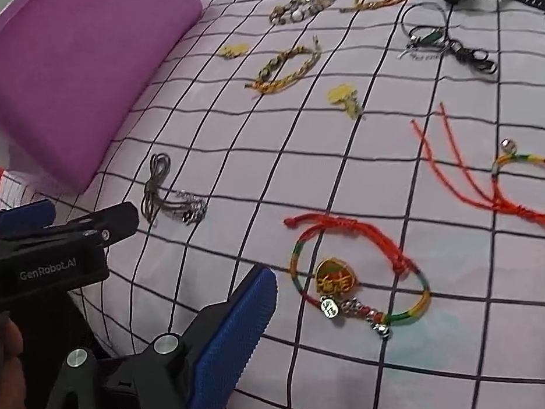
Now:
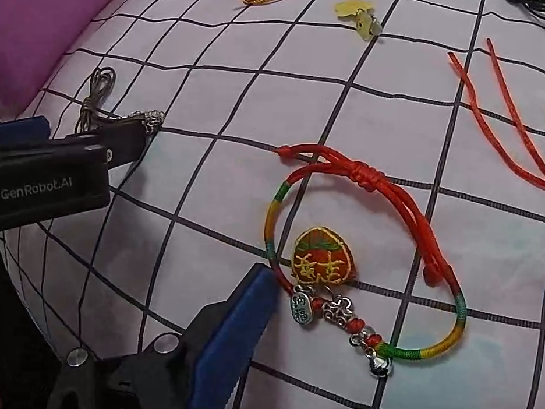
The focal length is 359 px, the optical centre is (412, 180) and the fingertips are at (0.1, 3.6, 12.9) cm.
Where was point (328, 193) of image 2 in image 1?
[332, 237]
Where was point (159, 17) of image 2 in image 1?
[191, 108]
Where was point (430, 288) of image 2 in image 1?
[407, 281]
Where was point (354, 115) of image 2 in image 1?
[348, 178]
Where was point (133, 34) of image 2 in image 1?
[172, 124]
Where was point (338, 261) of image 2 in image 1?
[346, 276]
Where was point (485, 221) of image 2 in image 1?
[441, 236]
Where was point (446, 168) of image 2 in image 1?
[412, 204]
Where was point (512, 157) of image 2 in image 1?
[458, 190]
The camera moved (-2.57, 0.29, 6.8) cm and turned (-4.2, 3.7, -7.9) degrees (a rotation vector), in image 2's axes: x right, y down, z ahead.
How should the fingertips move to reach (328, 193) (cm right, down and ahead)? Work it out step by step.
Match in image 1: (332, 237)
Lens distortion: too large to triangulate
Estimated depth ≈ 12.5 cm
Right of the camera = (x - centre x) × depth / focal length = (328 - 412) × 12.5 / 359 = -2.9 cm
Down from the camera = (y - centre y) × depth / focal length = (193 - 180) × 12.5 / 359 = 0.5 cm
From the fingertips = (right, down, depth) - fingertips = (-2.9, 0.5, 12.5) - (0.1, 3.6, 12.9) = (-3.0, -3.1, -0.4) cm
Between the fingers? no
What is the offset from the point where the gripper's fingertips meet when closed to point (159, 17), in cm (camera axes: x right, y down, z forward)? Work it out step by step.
Match in image 1: (191, 108)
Lens distortion: too large to triangulate
Estimated depth ≈ 18.6 cm
Right of the camera ≈ -17.9 cm
Down from the camera ≈ -11.5 cm
From the fingertips = (right, down, depth) - fingertips = (-17.9, -11.5, 18.6) - (0.1, 3.6, 12.9) = (-18.0, -15.1, 5.7) cm
Between the fingers? no
